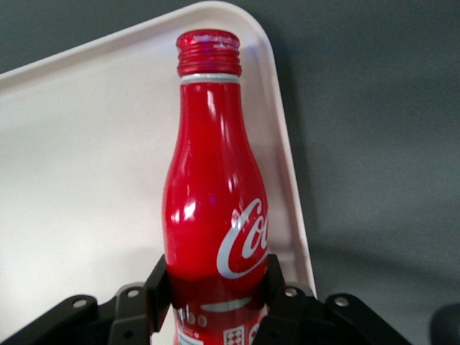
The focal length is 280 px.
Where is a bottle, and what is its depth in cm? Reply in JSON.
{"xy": [214, 198], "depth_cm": 10.7}
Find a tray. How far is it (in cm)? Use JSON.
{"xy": [90, 111], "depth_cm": 18.0}
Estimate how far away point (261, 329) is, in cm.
7.9
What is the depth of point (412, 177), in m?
0.143
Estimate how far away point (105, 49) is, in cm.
16.8
